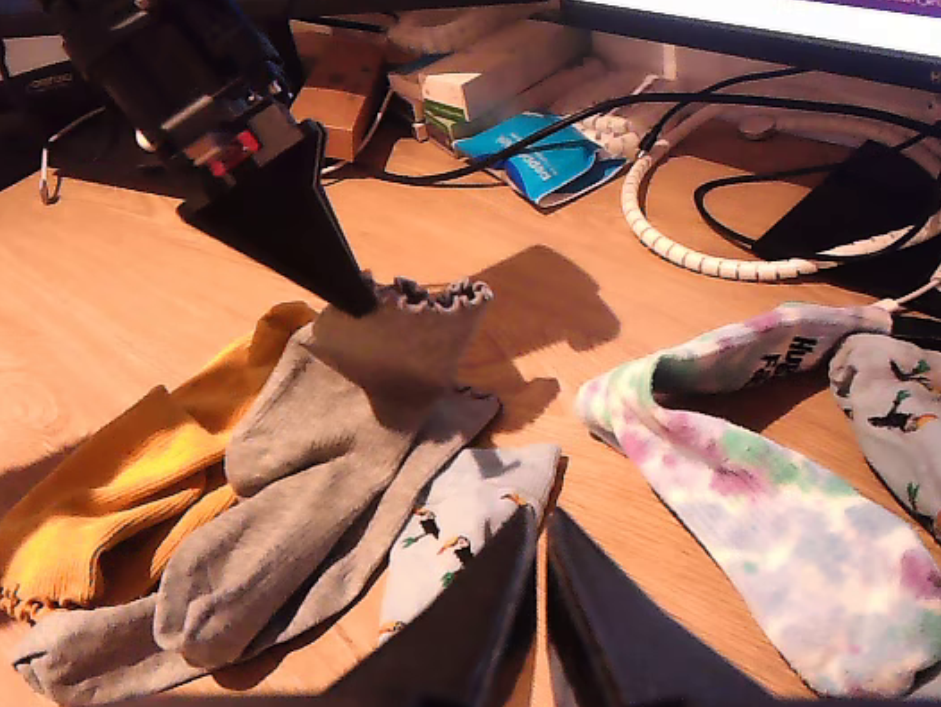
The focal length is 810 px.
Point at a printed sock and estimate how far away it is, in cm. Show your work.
Pixel: (476, 493)
Opposite edges: (386, 575), (552, 446)
Apparent span = √((552 − 386)² + (575 − 446)²) = 210 px
Actual span ≈ 9.8 cm
Depth = focal length × actual span ÷ apparent span = 810 × 9.8 ÷ 210 = 37.8 cm
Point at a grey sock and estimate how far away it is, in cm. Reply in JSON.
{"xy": [92, 654], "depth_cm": 33.0}
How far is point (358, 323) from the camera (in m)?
0.369
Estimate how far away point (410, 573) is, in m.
0.355
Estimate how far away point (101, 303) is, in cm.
57.8
